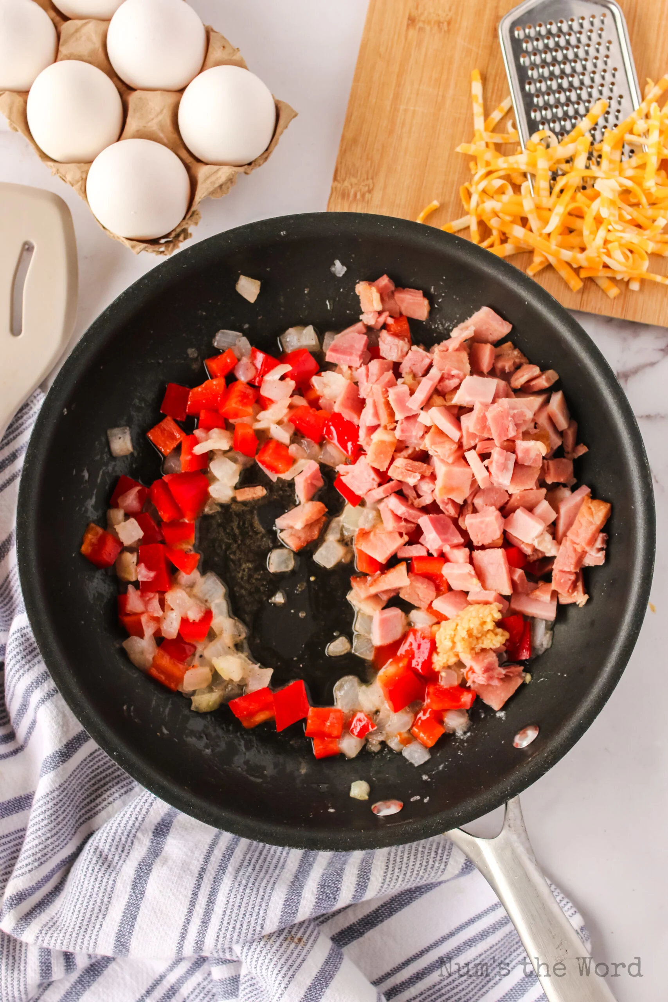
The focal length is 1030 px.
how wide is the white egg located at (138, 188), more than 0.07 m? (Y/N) N
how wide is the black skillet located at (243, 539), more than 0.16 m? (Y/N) Y
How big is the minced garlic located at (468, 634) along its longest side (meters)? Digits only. 0.032
